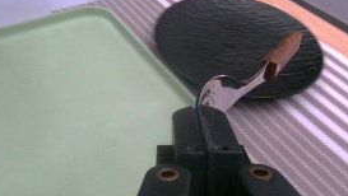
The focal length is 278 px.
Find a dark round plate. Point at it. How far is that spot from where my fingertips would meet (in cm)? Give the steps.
Where the fingertips would meet: at (193, 130), depth ≈ 11.2 cm
Dark round plate: at (232, 38), depth ≈ 36.3 cm
Ahead = object depth - fingertip depth = 36.3 - 11.2 = 25.1 cm
Right of the fingertips ≈ 7.1 cm
Down from the fingertips ≈ -10.5 cm
Distance = √(ahead² + right² + down²) = √(25.1² + 7.1² + (-10.5)²) = 28.1 cm
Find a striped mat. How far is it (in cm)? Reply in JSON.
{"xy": [347, 134], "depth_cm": 28.5}
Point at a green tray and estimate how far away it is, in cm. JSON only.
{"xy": [28, 108], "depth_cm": 26.9}
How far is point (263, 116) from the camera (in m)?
0.290
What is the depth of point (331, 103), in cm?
31.2
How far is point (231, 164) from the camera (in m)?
0.081
